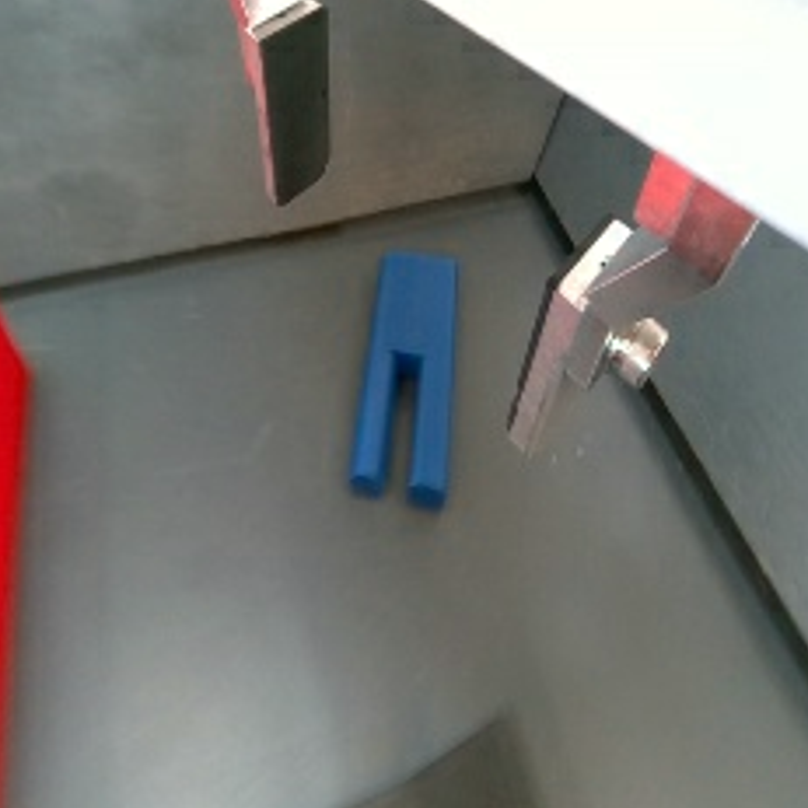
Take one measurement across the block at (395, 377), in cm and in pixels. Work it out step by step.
Real span ≈ 3.8 cm
Edge pixels: (365, 375), (452, 382)
Apparent span = √((452 − 365)² + (382 − 375)²) = 87 px
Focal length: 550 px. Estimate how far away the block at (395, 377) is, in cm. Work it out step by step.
Distance = focal length × real span / apparent span = 550 × 3.8 / 87 = 24.0 cm
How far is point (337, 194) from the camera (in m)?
0.295
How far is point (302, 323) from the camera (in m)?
0.273
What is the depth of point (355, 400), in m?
0.252
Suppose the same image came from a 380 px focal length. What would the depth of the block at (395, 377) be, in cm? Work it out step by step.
Distance = focal length × real span / apparent span = 380 × 3.8 / 87 = 16.6 cm
